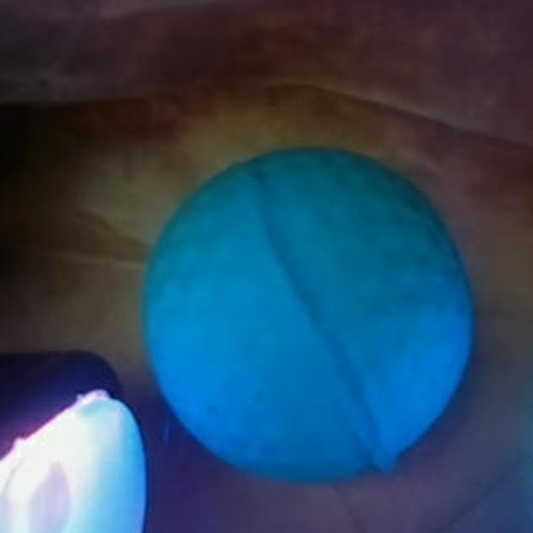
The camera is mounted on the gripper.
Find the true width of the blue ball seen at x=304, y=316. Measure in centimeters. 4 centimeters
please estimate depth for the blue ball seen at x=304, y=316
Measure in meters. 0.06 meters
